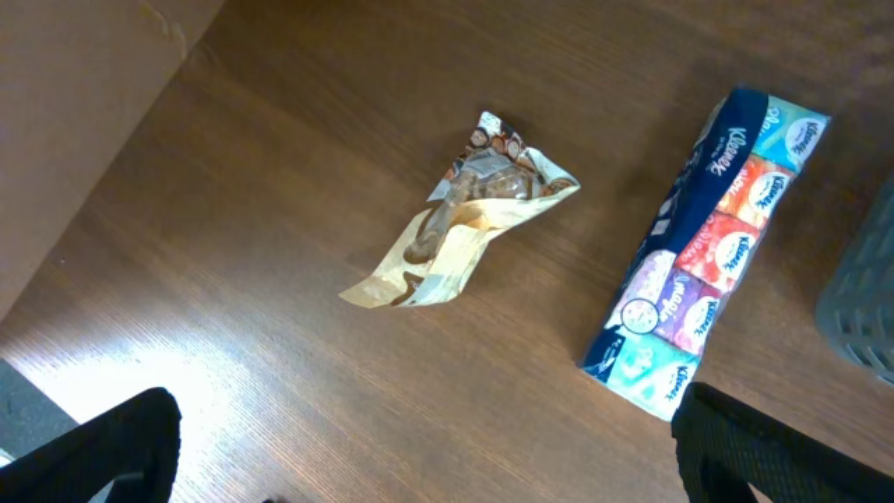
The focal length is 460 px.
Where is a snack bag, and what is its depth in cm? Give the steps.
Pixel: (504, 183)
Opposite edges: (410, 304), (532, 148)
Apparent size = √((532 − 410)² + (304 − 148)²) = 198 px
Real size ≈ 16.7 cm
Distance from the camera = focal length × real size ÷ apparent size = 460 × 16.7 ÷ 198 = 38.8 cm
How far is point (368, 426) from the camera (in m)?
0.416
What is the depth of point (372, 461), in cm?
41.1
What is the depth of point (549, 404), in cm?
39.8
